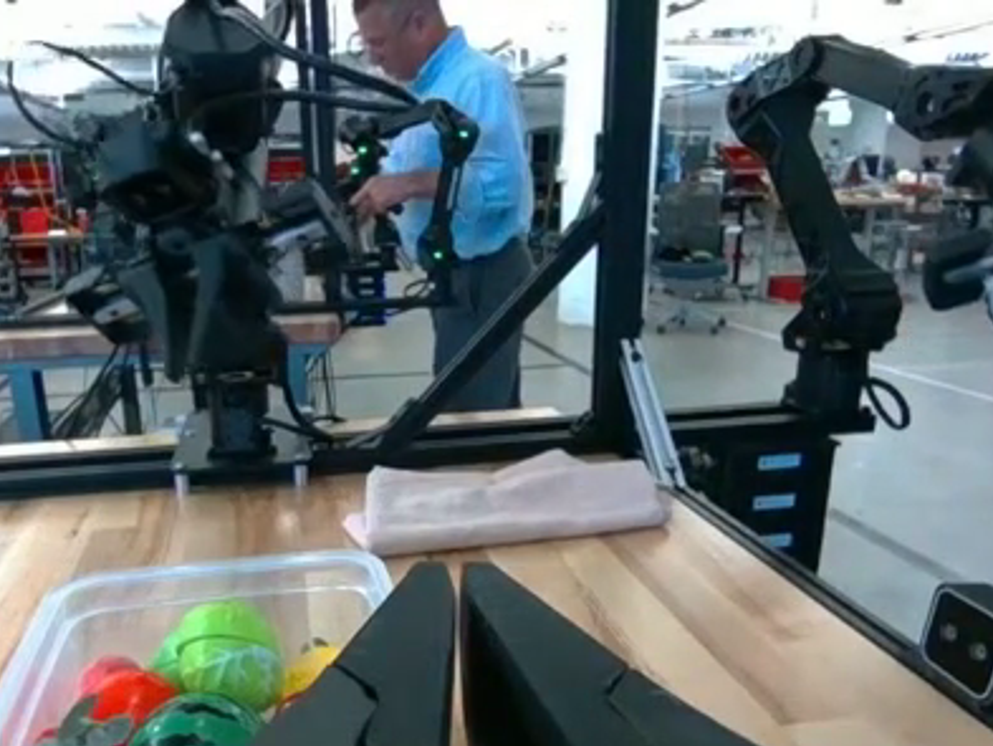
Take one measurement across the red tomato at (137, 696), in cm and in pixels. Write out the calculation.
Real size ≈ 3.1 cm
Opposite edges: (97, 692), (167, 700)
Size in pixels = √((167 - 97)² + (700 - 692)²) = 70 px
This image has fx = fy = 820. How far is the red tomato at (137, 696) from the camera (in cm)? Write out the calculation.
Depth = focal length · real size / size in pixels = 820 · 3.1 / 70 = 36.3 cm
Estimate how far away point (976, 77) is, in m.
0.626
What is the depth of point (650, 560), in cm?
57.1
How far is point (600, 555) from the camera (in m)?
0.583
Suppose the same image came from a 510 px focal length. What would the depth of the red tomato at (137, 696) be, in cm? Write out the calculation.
Depth = focal length · real size / size in pixels = 510 · 3.1 / 70 = 22.6 cm
